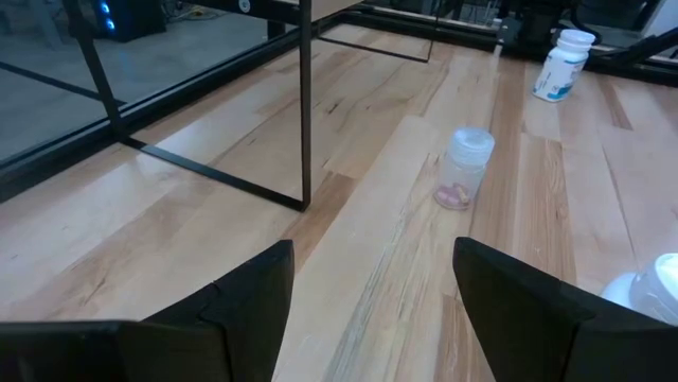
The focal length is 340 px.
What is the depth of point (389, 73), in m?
0.512
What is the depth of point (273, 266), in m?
0.084
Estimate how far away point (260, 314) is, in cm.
7.5
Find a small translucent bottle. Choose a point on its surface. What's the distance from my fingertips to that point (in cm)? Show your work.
Where the fingertips would meet: at (374, 255), depth ≈ 11.0 cm
Small translucent bottle: at (471, 141), depth ≈ 25.9 cm
Ahead = object depth - fingertip depth = 25.9 - 11.0 = 14.9 cm
Right of the fingertips ≈ 8.8 cm
Down from the fingertips ≈ -5.9 cm
Distance = √(ahead² + right² + down²) = √(14.9² + 8.8² + (-5.9)²) = 18.3 cm
